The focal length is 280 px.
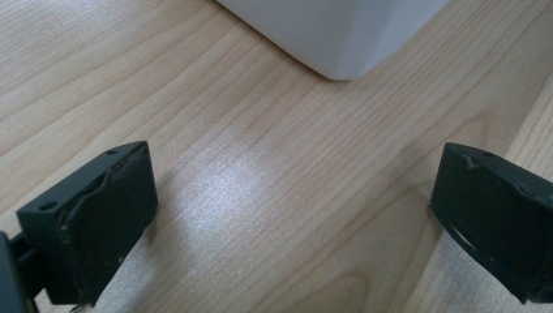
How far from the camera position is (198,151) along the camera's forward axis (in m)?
0.11

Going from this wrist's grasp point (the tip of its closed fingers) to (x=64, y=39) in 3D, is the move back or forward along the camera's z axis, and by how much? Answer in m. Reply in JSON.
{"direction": "forward", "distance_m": 0.019}

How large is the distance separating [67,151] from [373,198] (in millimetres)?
116

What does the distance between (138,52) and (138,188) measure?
77mm

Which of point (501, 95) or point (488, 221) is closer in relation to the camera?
point (488, 221)

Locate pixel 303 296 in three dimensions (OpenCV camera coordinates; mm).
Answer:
(8, 45, 90)

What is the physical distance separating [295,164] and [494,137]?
8.3 cm

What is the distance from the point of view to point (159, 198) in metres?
0.10

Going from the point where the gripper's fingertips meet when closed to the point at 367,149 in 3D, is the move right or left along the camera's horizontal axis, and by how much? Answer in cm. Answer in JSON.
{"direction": "right", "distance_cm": 3.1}

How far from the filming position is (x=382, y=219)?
10.0 cm

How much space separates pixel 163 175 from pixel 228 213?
0.093 ft

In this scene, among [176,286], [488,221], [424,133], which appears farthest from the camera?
[424,133]

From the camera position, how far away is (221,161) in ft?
0.35

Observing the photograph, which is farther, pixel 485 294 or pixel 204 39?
pixel 204 39

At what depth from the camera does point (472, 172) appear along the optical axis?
0.238 ft

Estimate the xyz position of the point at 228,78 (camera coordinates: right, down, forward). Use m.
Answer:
(-0.021, -0.033, 0.122)

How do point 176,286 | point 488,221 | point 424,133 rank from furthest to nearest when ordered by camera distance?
1. point 424,133
2. point 176,286
3. point 488,221

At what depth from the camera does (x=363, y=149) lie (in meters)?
0.11

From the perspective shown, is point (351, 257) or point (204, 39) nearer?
point (351, 257)

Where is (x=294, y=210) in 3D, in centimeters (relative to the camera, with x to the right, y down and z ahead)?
(0.6, 1.9, 10.1)

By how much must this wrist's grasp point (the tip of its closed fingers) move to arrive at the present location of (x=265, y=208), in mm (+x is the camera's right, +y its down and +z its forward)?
(-9, 23, -7)

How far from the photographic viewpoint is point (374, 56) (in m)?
0.11

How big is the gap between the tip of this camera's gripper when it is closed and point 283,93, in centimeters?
2.5

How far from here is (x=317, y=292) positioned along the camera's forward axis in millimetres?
91

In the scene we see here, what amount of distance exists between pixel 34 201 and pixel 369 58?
107mm

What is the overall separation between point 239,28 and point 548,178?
14.2cm

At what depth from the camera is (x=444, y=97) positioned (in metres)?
0.12
